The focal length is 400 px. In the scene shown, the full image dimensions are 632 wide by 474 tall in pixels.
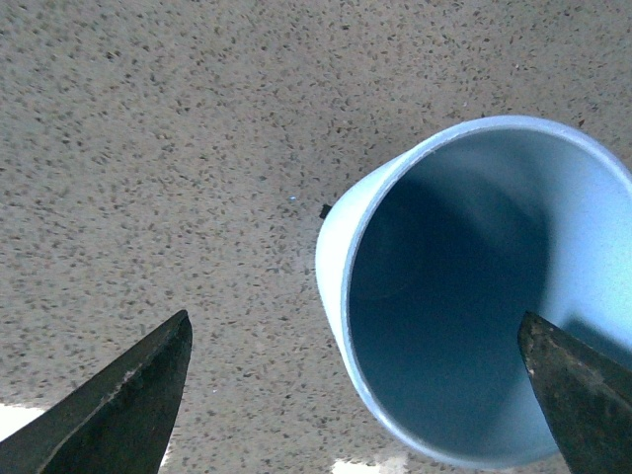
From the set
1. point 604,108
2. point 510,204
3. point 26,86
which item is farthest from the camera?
point 604,108

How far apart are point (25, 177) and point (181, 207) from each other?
0.07 metres

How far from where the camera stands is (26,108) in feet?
0.57

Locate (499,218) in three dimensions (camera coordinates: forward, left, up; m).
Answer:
(0.130, -0.061, 0.008)

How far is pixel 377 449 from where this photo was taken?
0.627 ft

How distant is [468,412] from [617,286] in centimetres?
4.7

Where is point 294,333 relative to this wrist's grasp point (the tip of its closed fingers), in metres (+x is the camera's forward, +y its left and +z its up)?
(0.085, 0.019, -0.021)

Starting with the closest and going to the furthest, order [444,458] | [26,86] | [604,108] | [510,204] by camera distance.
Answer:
[444,458] < [510,204] < [26,86] < [604,108]

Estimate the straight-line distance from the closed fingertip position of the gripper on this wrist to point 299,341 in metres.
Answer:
0.09

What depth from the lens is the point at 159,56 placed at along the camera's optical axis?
180mm

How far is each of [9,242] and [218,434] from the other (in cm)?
12.8

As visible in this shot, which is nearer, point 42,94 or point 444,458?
point 444,458

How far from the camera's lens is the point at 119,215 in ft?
0.58

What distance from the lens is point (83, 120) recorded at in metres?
0.18

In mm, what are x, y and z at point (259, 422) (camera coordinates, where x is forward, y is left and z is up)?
(186, 27, -85)

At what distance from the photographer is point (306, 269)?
18.7 centimetres

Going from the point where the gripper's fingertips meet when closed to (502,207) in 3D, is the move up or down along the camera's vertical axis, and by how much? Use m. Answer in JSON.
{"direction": "up", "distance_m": 0.033}

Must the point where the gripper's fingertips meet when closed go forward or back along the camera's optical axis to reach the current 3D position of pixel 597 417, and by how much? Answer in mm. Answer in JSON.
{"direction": "back", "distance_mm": 26}

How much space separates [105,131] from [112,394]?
0.480 ft

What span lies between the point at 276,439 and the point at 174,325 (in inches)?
4.81

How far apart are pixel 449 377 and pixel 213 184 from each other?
129 millimetres

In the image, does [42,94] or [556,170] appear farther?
[42,94]

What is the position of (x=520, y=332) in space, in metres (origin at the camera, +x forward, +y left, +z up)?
(0.102, -0.053, -0.023)

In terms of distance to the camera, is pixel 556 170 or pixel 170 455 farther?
pixel 170 455

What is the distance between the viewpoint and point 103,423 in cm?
6.4

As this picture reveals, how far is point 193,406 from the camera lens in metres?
0.18

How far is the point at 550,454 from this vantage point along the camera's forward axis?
82 millimetres
